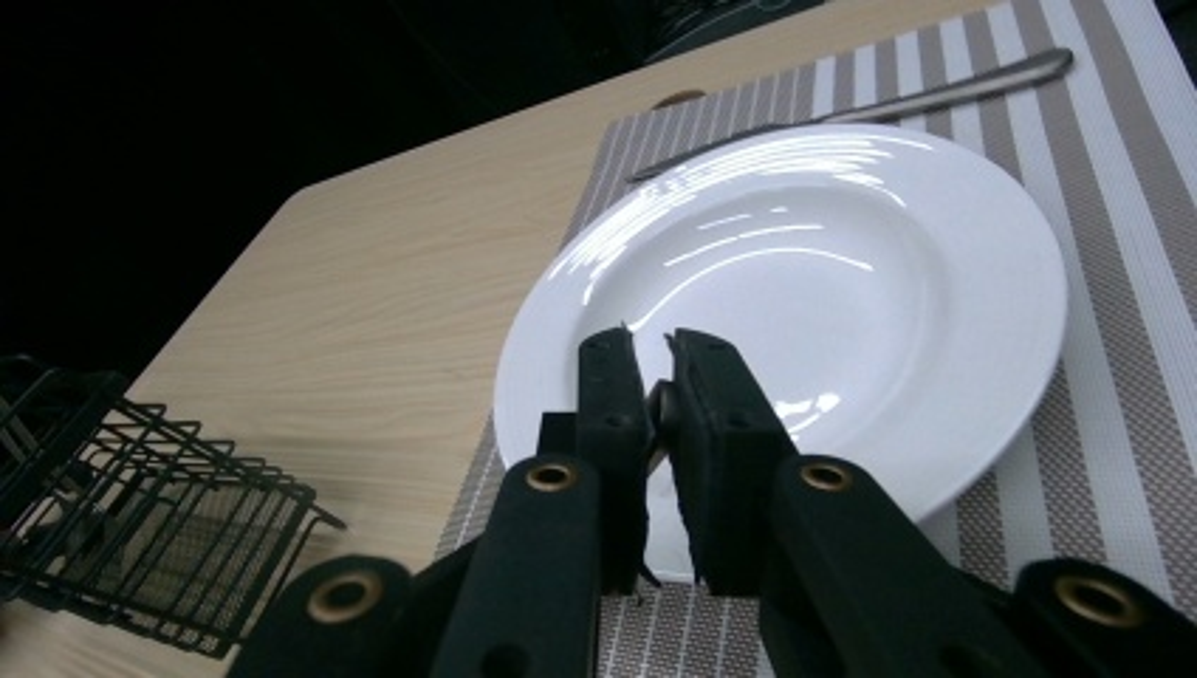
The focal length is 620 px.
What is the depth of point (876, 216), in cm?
24.9
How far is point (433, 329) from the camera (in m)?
0.40
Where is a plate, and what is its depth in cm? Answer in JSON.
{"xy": [845, 247], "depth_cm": 26.1}
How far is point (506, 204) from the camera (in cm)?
46.6
